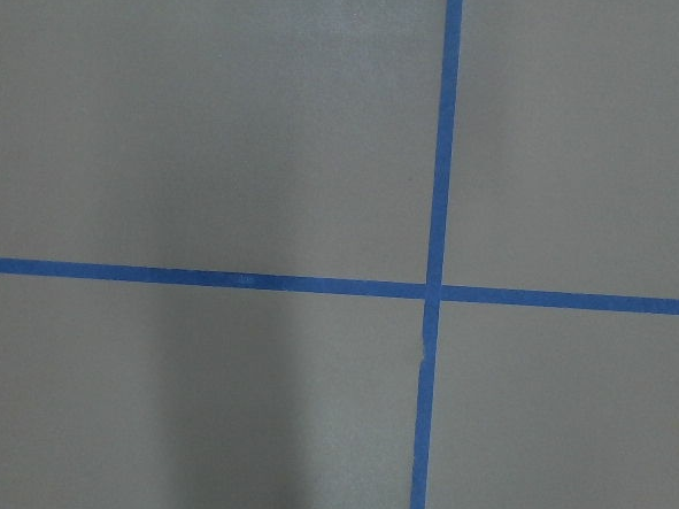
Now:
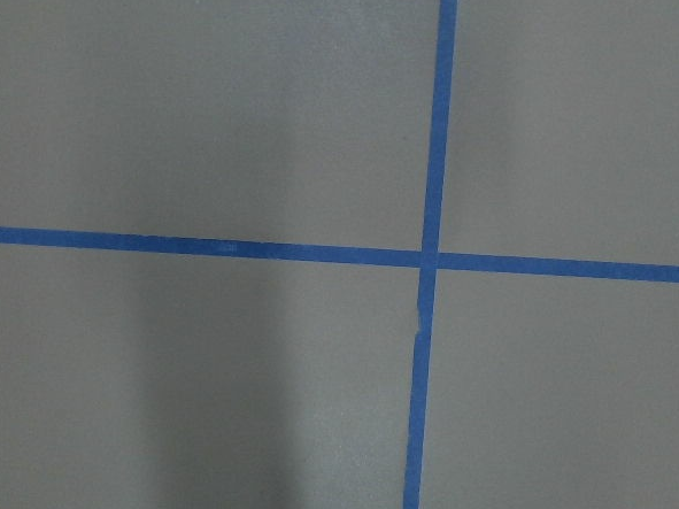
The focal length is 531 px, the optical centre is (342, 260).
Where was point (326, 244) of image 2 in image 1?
[337, 277]
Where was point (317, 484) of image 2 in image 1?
[327, 504]
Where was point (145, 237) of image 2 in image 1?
[168, 270]
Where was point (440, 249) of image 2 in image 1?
[443, 283]
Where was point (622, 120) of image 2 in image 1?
[612, 163]
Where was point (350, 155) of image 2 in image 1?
[360, 195]
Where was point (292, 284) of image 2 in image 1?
[305, 314]
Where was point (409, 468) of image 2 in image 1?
[414, 489]
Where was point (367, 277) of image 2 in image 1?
[375, 308]
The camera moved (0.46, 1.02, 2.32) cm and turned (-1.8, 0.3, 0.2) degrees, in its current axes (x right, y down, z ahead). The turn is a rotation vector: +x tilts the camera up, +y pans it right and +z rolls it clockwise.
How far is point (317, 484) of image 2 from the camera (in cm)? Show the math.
Match in image 1: (327, 504)
Lens distortion: small
Corrected for the turn = (327, 504) rotated by (1.8, -0.3, -0.2) degrees = (325, 484)
Parallax in x = 325 - 317 = 8 px, too small to triangulate
Estimated depth ≈ 33.1 cm
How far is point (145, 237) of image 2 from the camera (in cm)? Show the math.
Match in image 1: (168, 270)
Lens distortion: small
Corrected for the turn = (168, 270) rotated by (1.8, -0.3, -0.2) degrees = (165, 254)
Parallax in x = 165 - 145 = 20 px
Pixels from centre = 165 - 342 = -177 px
Depth = (focal length × move right - pixels from centre × move ahead) / parallax = (531 × 0.46 - (-177) × 2.32) / 20 = (244.26 - (-410.64)) / 20 = 654.9 / 20 = 32.7 cm
